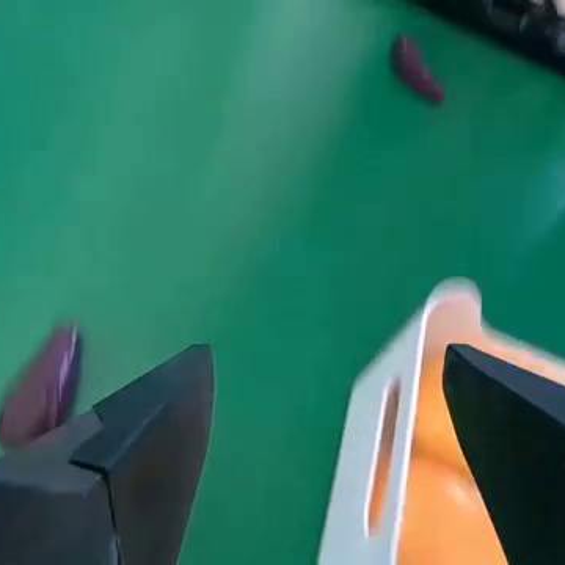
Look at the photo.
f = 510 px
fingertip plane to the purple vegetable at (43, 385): 7.6 centimetres
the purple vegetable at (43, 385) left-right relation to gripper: left
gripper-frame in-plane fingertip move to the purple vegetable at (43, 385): 10.5 centimetres to the left; 4.8 centimetres down
